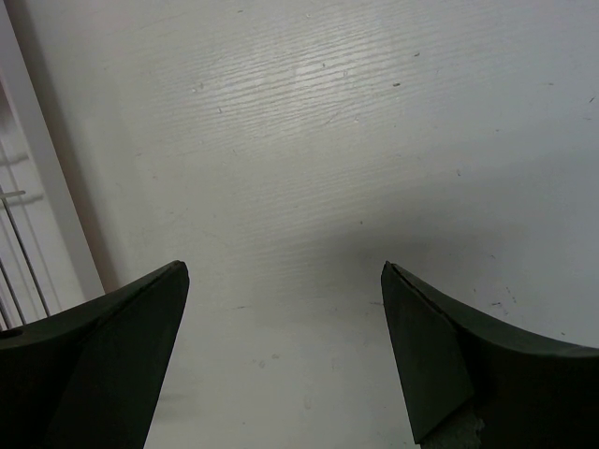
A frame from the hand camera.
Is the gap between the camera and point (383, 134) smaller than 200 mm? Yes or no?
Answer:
No.
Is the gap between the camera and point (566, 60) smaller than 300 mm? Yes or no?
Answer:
Yes.
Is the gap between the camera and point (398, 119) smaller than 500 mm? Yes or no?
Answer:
Yes.
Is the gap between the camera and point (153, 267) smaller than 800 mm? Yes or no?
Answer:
Yes.
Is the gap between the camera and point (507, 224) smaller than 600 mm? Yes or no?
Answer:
Yes.
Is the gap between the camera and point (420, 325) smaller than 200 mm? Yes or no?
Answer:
Yes.
